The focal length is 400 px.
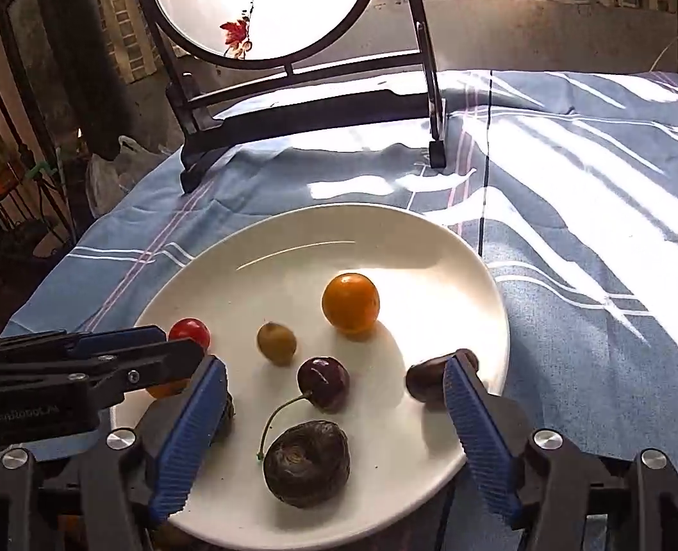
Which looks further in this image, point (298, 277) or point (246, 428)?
point (298, 277)

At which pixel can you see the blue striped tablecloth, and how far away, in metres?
(655,241), 0.243 metres

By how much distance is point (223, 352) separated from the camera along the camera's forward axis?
0.27 metres

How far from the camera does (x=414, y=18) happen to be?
356 millimetres

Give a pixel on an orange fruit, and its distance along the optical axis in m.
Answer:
(350,303), 0.237 m

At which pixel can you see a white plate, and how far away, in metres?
(398, 260), 0.286 metres

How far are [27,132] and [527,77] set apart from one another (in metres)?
2.20

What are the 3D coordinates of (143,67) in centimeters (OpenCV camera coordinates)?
(-61.9, -65.2, 101.2)

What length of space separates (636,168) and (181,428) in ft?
1.43

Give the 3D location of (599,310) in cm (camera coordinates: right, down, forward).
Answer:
(17.3, 2.5, 22.1)

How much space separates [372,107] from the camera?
45.3cm

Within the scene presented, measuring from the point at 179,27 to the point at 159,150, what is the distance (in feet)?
2.80

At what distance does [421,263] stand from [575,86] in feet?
1.51

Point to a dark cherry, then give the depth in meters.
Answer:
(323, 382), 0.209 meters

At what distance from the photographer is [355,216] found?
1.018ft

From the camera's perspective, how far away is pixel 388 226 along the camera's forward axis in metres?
0.29

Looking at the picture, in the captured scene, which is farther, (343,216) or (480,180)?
(480,180)

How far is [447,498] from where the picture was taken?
0.533 ft

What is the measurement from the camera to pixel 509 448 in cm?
7.6

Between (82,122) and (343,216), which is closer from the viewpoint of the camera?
(343,216)

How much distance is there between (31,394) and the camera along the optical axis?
0.10m
